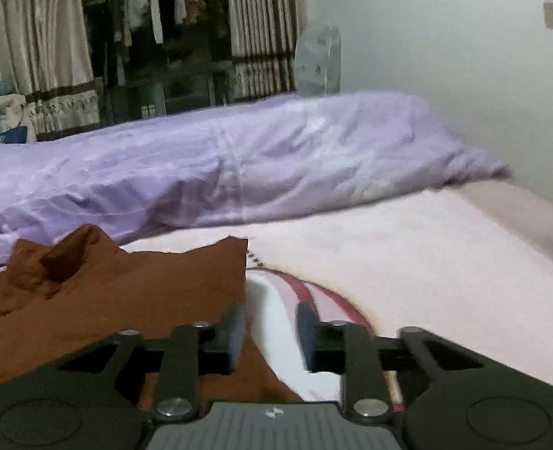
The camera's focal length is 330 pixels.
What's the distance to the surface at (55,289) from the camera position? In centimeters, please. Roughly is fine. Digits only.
31
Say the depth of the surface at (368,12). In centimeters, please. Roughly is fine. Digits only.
158
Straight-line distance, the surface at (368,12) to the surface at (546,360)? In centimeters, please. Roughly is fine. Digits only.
193
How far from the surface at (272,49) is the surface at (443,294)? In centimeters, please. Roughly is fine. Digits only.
233
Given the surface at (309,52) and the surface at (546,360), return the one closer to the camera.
surface at (546,360)
